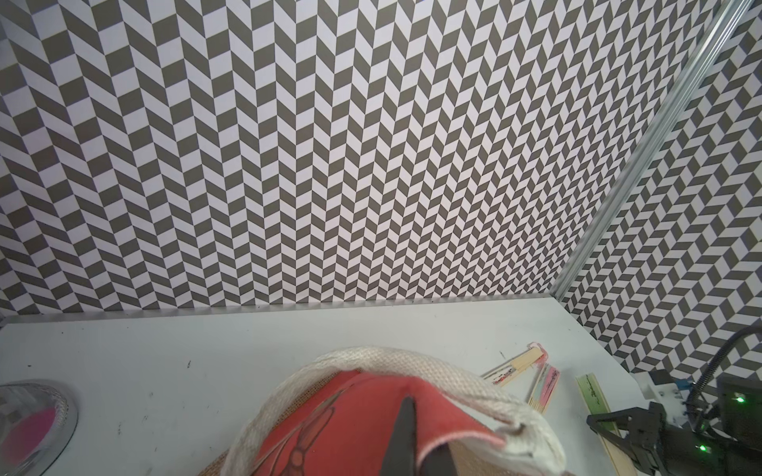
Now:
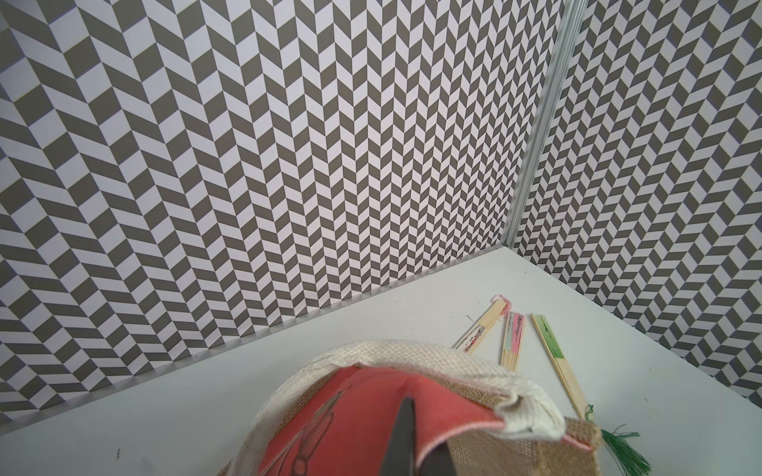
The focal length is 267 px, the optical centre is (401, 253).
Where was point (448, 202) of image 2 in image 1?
[507, 238]
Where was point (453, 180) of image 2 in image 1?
[518, 219]
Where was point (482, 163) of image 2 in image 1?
[550, 210]
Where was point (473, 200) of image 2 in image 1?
[532, 243]
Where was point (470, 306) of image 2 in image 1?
[505, 344]
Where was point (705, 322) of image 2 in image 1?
out of view
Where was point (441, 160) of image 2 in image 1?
[511, 196]
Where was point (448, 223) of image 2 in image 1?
[501, 258]
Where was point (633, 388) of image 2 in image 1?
out of view
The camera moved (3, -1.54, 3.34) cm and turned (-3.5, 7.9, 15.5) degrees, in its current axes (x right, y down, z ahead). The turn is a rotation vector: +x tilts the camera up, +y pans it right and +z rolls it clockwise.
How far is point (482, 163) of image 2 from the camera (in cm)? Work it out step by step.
Match in image 1: (550, 210)
Lens distortion: small
Corrected for the turn = (550, 210) rotated by (3.5, -7.9, -15.5) degrees = (489, 164)
Parallax in x = 489 - 482 = 7 px, too small to triangulate
Depth by eye ≈ 66.0 cm
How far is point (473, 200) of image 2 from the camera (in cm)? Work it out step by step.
Match in image 1: (532, 243)
Lens distortion: small
Corrected for the turn = (532, 243) rotated by (3.5, -7.9, -15.5) degrees = (481, 199)
Parallax in x = 481 - 473 = 8 px, too small to triangulate
Depth by eye ≈ 70.6 cm
